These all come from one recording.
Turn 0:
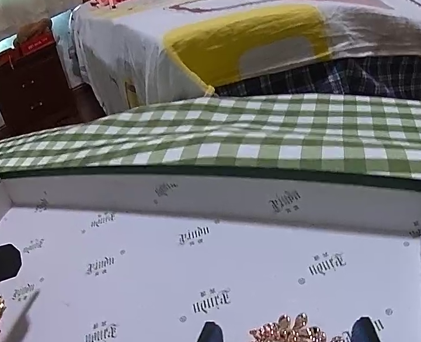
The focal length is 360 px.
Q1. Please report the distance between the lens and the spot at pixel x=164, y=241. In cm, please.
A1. 20.5 centimeters

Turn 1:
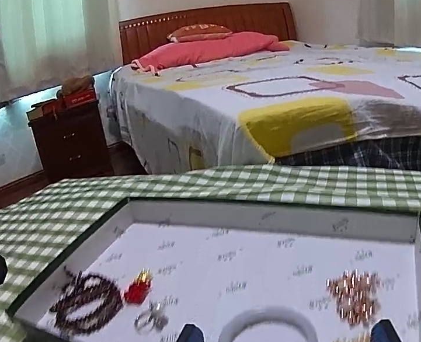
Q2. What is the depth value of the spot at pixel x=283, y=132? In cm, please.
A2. 59.3 centimeters

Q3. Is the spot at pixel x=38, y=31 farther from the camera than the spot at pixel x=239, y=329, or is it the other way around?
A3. The spot at pixel x=38, y=31

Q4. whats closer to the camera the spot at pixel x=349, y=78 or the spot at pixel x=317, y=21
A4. The spot at pixel x=349, y=78

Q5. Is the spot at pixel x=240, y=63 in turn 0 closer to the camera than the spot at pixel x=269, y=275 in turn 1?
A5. No

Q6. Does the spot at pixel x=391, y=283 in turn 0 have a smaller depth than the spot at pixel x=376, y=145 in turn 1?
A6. Yes

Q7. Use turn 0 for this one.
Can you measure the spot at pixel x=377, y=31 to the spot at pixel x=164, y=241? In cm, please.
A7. 48.0 centimeters

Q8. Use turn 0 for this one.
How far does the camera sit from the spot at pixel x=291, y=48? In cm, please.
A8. 44.8 centimeters

